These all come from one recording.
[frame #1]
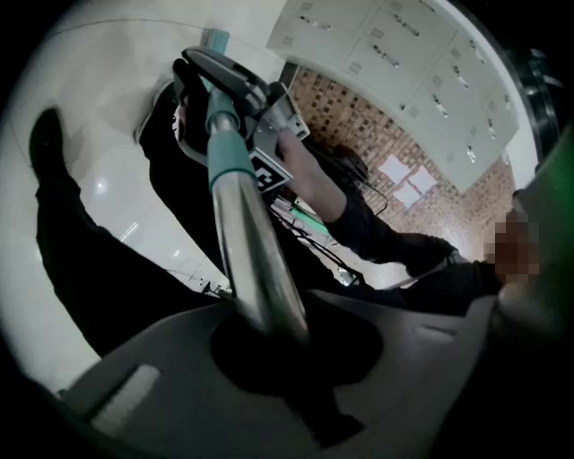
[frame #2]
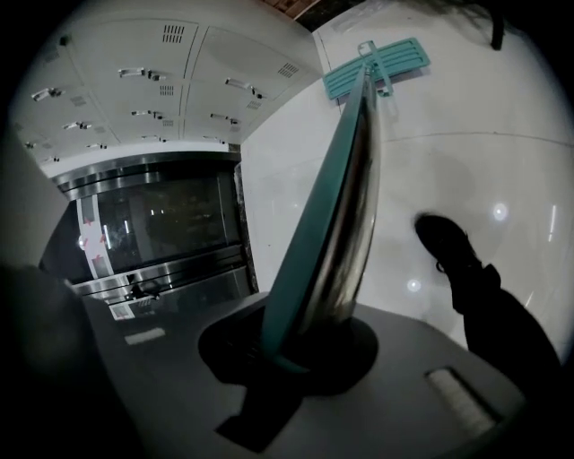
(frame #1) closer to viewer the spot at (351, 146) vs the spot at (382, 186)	spot at (351, 146)
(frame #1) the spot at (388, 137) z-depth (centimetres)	84.7
